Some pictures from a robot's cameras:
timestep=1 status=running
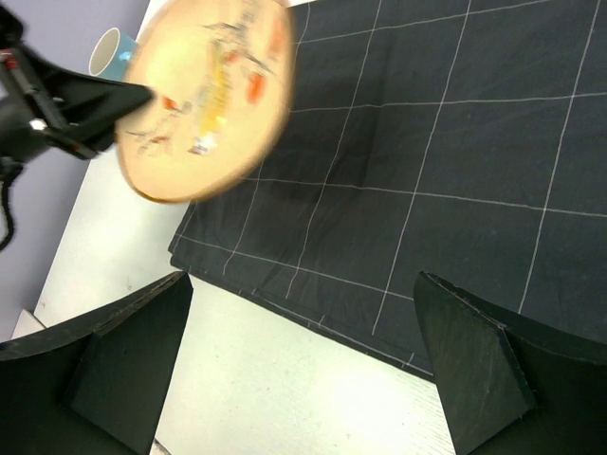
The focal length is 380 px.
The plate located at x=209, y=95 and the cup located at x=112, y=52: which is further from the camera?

cup

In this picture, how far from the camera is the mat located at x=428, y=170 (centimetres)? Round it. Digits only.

32

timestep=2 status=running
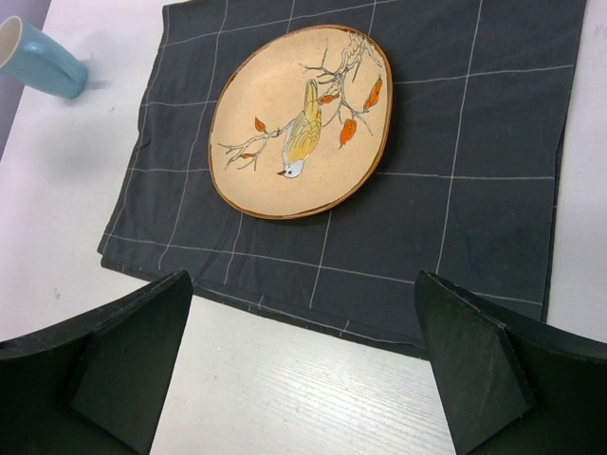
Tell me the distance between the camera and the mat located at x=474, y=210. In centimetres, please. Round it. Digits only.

29

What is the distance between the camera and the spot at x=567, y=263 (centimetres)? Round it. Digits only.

25

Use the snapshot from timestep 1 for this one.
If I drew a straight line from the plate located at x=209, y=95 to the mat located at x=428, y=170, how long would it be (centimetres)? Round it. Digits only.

20

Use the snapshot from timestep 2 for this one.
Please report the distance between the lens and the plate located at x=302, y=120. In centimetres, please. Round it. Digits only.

37

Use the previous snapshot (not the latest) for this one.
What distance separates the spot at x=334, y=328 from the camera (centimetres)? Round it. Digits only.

33

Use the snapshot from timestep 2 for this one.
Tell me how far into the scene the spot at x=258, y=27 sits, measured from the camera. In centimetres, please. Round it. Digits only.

43

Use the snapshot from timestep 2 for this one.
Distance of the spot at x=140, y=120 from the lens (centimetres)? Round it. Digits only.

49

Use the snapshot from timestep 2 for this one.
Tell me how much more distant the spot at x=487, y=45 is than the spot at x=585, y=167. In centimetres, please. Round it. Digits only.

5

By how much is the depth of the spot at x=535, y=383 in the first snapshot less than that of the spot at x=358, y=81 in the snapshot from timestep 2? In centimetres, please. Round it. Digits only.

28

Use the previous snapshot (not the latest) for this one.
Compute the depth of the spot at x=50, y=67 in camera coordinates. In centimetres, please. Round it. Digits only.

34

